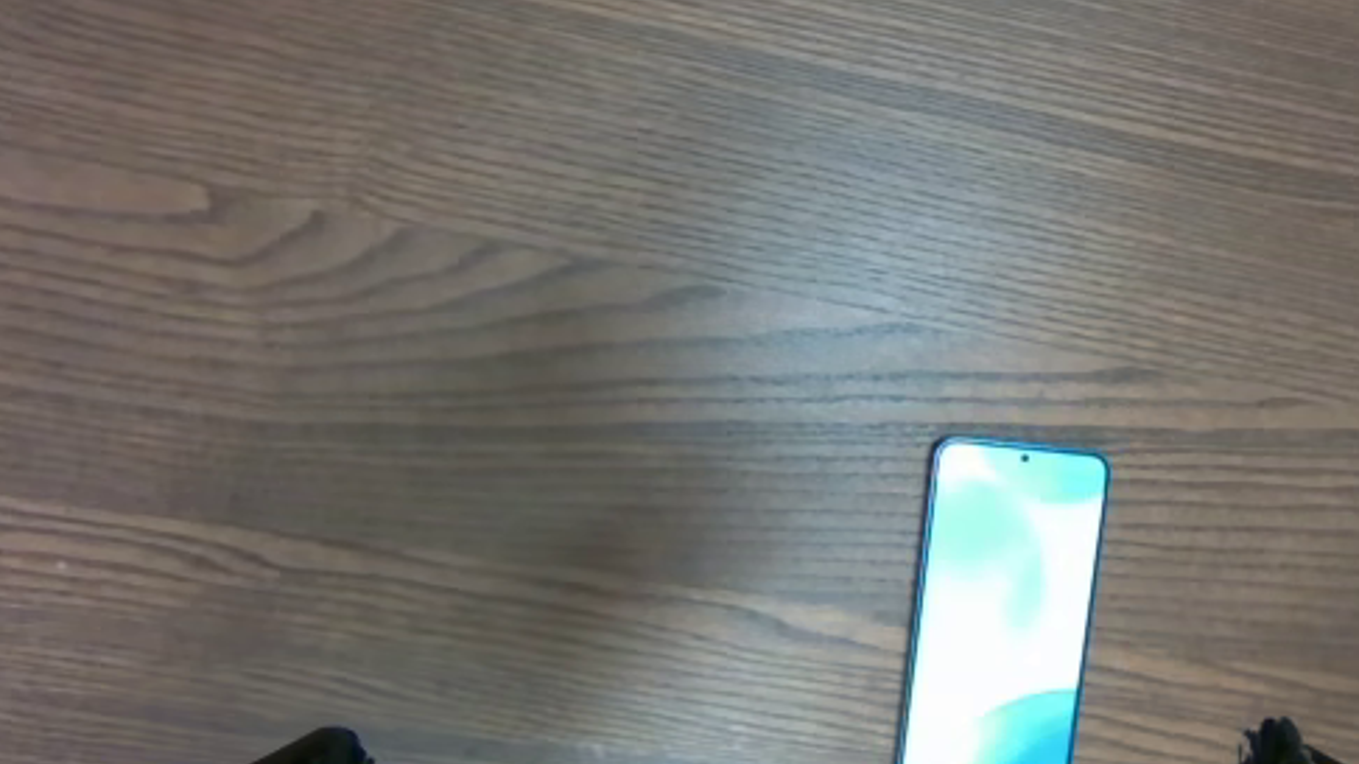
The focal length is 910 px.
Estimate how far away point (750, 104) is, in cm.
35.2
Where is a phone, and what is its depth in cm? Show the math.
Position in the image: (1019, 496)
Endpoints: (915, 619), (1085, 640)
Apparent size = sqrt((1085 - 915)^2 + (640 - 619)^2) = 171 px
Real size: about 7.3 cm
Distance = focal length * real size / apparent size = 910 * 7.3 / 171 = 38.8 cm
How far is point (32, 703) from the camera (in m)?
0.34
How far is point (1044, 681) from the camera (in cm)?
38.3
